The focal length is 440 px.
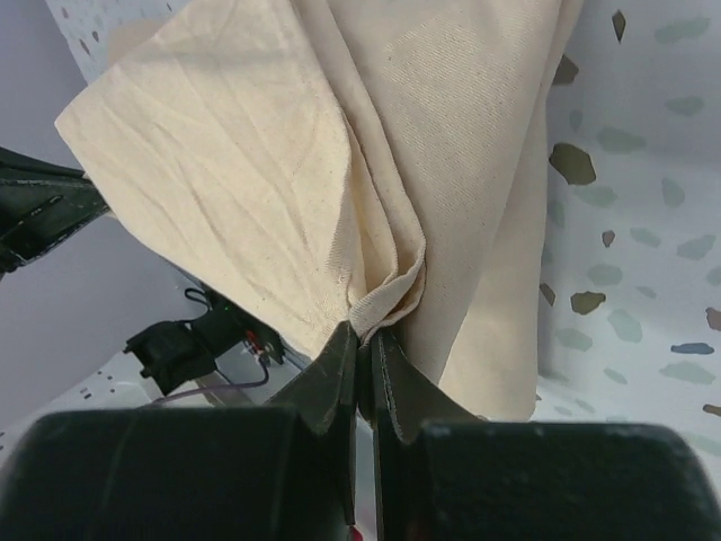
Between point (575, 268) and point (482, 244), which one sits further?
point (575, 268)

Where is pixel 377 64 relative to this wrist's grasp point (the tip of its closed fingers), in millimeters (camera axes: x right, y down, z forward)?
(4, -93, 5)

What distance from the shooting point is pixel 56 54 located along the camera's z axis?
606 millimetres

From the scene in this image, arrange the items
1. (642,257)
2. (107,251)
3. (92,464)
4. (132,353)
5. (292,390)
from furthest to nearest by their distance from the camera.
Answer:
(107,251) > (132,353) > (642,257) > (292,390) > (92,464)

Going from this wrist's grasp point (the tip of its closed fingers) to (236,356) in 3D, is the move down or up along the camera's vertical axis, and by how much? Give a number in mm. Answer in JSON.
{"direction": "down", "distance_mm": 131}

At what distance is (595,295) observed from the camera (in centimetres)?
20.9

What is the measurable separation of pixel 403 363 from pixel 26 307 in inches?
32.17

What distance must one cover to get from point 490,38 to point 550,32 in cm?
2.0

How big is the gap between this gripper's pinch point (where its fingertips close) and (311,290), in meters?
0.03

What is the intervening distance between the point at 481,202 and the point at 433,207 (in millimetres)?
16

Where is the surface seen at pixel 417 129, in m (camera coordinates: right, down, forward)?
(0.016, -0.049, 0.145)

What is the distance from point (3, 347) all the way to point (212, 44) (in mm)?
755

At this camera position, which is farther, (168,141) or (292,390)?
(168,141)

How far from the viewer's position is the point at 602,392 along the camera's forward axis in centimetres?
24.0

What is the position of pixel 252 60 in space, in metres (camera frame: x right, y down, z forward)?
(-0.047, -0.087, 0.177)

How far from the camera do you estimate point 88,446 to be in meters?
0.03

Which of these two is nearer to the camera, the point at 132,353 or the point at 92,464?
the point at 92,464

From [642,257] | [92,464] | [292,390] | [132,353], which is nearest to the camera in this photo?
[92,464]

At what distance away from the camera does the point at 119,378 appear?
53.9 centimetres

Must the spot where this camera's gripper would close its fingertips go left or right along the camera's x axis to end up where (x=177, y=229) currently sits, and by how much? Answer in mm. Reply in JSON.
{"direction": "left", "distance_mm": 91}

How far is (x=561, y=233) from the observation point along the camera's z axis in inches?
8.04

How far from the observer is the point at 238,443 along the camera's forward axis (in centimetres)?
3.2

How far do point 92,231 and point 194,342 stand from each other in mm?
313

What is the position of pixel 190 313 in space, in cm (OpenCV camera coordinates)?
(-37.2, 7.6, 92.1)

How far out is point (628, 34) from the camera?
14.4 centimetres

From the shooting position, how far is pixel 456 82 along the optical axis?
0.466 ft

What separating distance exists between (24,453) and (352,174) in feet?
0.42
